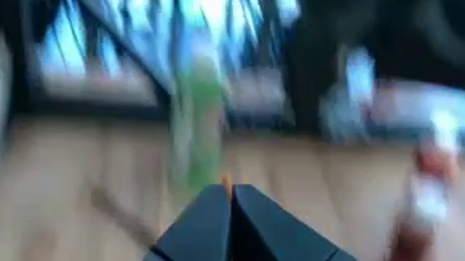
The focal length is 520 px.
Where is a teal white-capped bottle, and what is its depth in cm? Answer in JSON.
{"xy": [202, 88], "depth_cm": 48.9}
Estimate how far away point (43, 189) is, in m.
0.539
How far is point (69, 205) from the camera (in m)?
0.521
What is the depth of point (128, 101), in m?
0.691
